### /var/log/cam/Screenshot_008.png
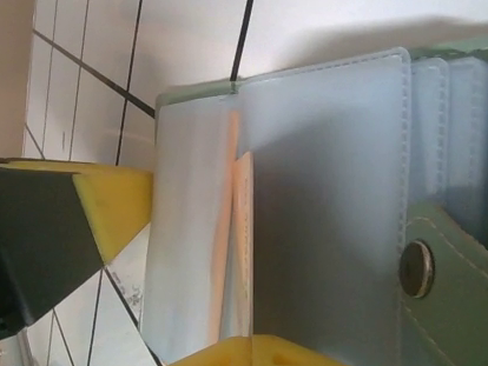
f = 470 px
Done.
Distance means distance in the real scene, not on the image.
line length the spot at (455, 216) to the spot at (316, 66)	0.05 m
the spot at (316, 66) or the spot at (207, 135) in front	The spot at (316, 66)
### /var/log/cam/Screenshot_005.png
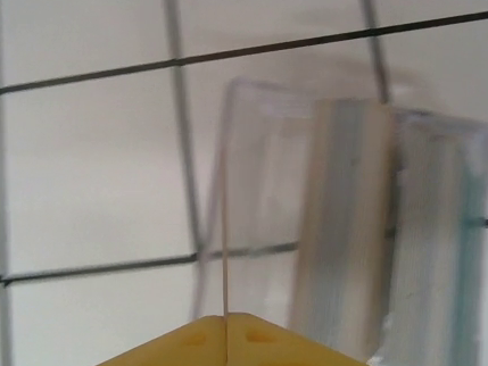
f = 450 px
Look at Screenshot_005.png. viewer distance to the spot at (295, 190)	0.22 m
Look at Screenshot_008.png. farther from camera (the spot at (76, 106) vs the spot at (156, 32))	The spot at (76, 106)
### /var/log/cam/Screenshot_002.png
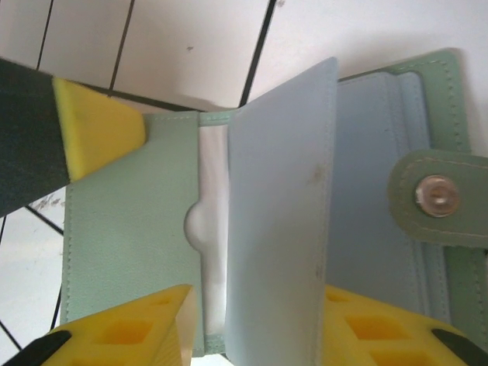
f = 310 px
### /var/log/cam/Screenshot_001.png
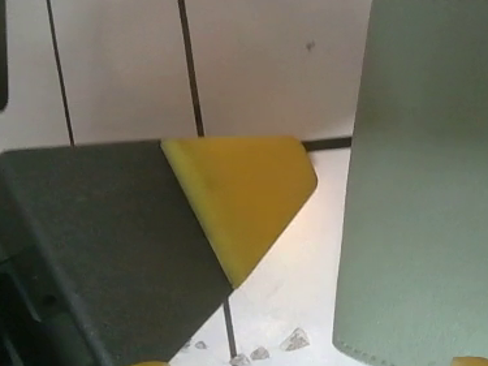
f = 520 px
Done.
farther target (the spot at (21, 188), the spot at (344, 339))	The spot at (344, 339)
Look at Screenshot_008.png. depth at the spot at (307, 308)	0.11 m
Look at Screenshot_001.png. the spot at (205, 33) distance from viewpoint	0.20 m
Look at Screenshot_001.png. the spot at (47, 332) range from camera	0.12 m
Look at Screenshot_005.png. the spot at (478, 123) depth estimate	0.22 m
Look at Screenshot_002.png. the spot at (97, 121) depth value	0.11 m
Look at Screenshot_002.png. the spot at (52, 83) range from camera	0.10 m
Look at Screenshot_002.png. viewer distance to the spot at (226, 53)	0.15 m
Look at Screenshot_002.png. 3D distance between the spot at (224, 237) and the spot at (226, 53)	0.09 m
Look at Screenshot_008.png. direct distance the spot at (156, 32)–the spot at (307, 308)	0.15 m
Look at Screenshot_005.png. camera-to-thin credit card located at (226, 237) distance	0.22 m
